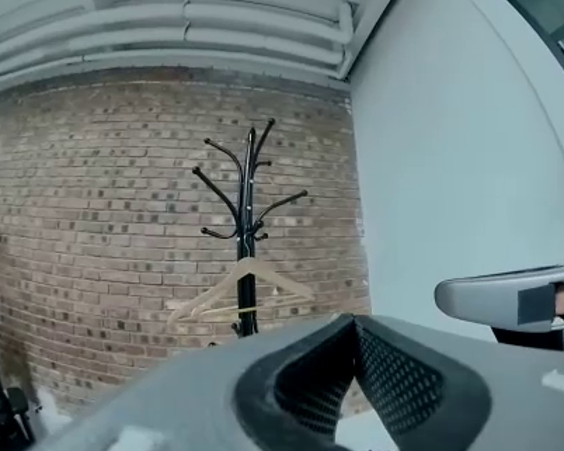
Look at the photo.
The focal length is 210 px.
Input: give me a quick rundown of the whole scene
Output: A black coat stand with a light wooden hanger on it stands in front of a brick wall, with a plain pale wall to the right. White pipes run along the ceiling. The gripper's dark textured fingers are in the foreground, near a grey surface.
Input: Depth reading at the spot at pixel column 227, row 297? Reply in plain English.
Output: The distance from the camera to the spot at pixel column 227, row 297 is 1.02 metres.
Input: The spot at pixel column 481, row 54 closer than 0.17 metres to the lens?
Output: No
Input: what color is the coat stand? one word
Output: Black
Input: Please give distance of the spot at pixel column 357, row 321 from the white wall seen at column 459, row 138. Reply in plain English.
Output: The actual distance between the spot at pixel column 357, row 321 and the white wall seen at column 459, row 138 is close to 0.72 metres.
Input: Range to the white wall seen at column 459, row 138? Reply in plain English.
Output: The camera is separated from the white wall seen at column 459, row 138 by 0.48 metres.
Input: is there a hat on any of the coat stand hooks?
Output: No, no hat there.
